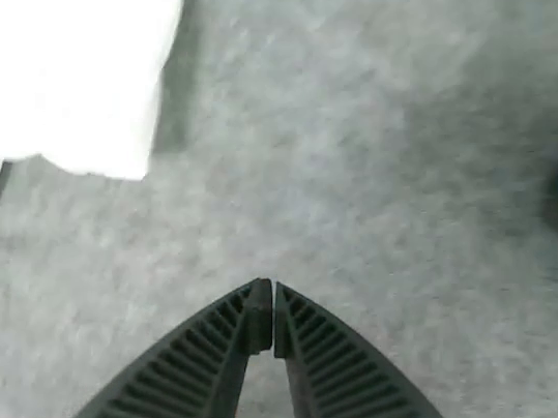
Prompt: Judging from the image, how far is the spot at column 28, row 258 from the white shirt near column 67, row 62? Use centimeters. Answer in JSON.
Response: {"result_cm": 9.5}

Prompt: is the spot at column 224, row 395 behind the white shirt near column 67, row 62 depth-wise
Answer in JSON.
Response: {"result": false}

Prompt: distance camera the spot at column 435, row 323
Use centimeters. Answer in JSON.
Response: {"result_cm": 23.7}

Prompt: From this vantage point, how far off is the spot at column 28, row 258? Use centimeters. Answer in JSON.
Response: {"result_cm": 23.4}

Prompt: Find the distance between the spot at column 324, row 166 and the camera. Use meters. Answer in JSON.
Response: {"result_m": 0.226}

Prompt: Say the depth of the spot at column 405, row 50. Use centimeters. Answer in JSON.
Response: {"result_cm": 21.9}

